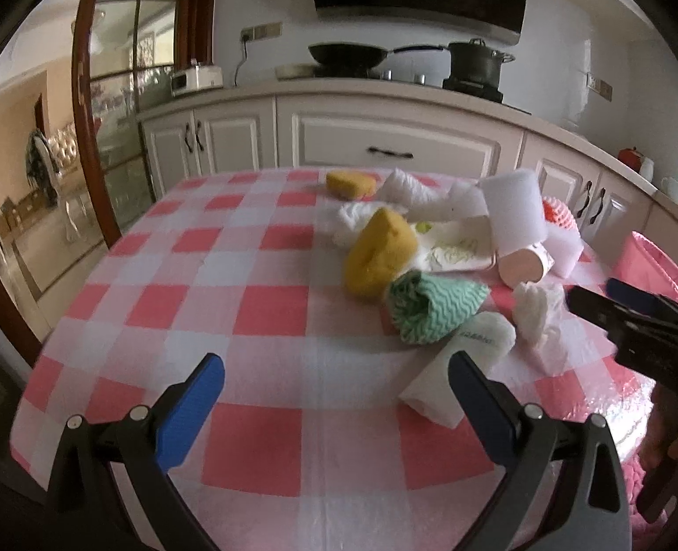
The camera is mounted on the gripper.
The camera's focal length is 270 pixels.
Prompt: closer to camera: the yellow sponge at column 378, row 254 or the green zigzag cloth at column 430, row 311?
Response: green zigzag cloth

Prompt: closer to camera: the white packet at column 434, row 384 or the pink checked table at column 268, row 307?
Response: white packet

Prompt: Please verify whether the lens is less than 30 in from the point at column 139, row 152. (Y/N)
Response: N

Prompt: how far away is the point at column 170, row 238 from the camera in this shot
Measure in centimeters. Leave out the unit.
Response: 30.1

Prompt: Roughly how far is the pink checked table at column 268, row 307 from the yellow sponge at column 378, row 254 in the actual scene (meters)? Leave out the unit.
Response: 0.098

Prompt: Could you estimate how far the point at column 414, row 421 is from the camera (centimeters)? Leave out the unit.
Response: 14.4

